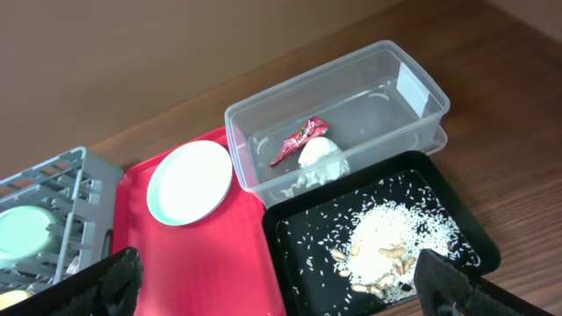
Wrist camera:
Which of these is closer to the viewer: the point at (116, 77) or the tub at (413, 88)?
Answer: Of the point at (116, 77) and the tub at (413, 88), the lower depth value goes to the tub at (413, 88).
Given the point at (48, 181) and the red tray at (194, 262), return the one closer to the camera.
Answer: Of the point at (48, 181) and the red tray at (194, 262), the shallower in depth is the red tray at (194, 262).
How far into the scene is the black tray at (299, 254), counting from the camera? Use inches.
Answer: The z-distance from the camera to the black tray at (299, 254) is 17.0in.
